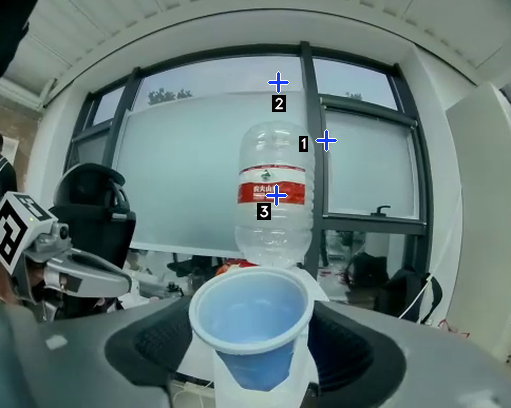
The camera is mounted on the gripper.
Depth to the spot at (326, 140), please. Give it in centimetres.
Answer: 92.4 centimetres
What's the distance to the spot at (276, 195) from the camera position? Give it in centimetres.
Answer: 38.6 centimetres
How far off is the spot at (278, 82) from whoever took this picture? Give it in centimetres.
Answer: 105.7 centimetres
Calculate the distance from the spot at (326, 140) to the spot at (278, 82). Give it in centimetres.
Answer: 58.8 centimetres
